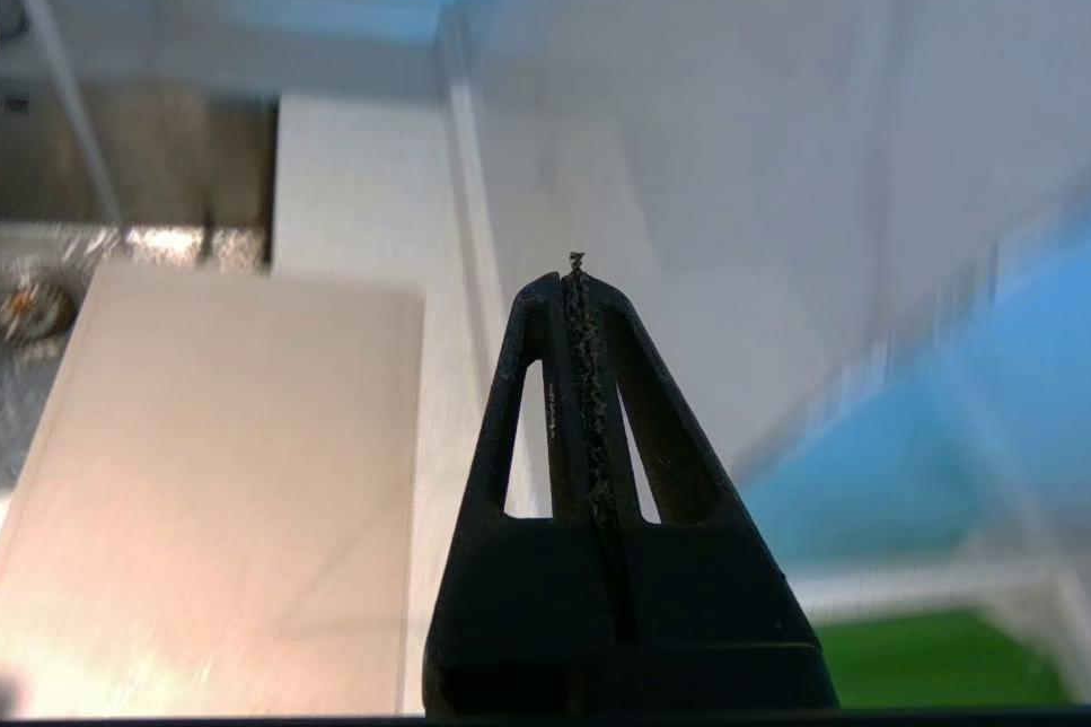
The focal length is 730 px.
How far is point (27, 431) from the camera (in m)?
0.677
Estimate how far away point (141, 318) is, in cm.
54.4
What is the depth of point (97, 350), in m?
0.525
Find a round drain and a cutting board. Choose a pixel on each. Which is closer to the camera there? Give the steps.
Round drain: at (25, 305), depth ≈ 75.1 cm
Cutting board: at (195, 584), depth ≈ 45.6 cm
Compare the depths: 45.6 < 75.1
Closer to the camera: cutting board
